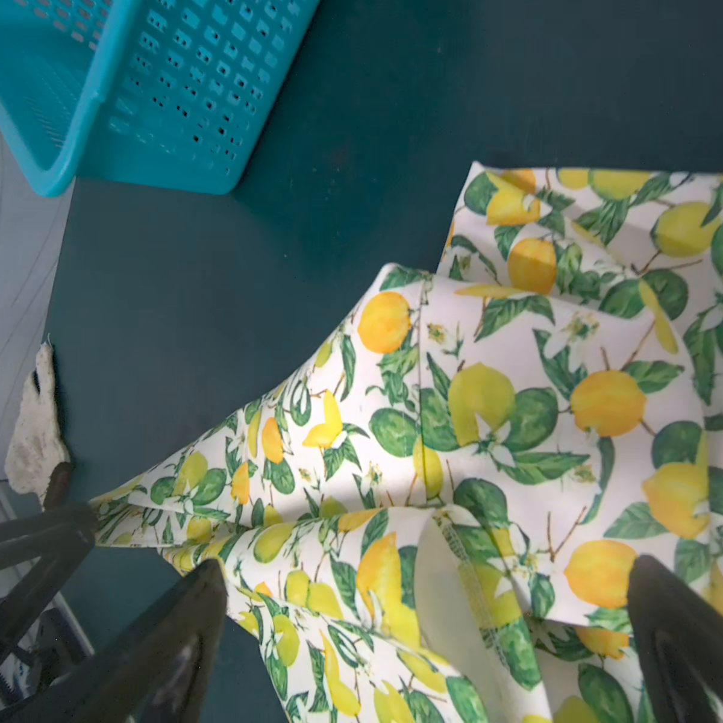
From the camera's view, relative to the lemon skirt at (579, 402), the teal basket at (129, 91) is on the left.
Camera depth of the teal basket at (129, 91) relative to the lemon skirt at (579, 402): farther.
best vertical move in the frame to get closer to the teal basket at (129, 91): up
